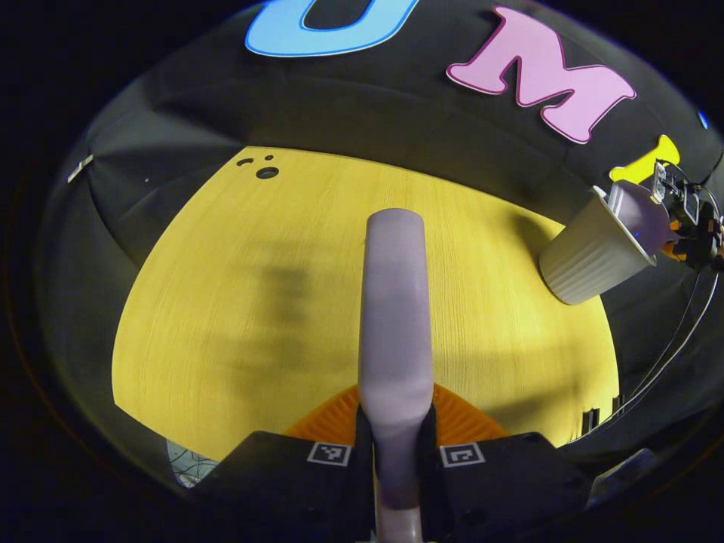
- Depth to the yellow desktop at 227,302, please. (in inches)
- 12.3in
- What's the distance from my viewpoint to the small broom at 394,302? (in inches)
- 4.3in
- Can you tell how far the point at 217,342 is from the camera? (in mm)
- 275mm
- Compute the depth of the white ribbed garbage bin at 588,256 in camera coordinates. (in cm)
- 29.8cm
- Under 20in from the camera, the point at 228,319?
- yes
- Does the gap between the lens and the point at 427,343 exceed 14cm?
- no
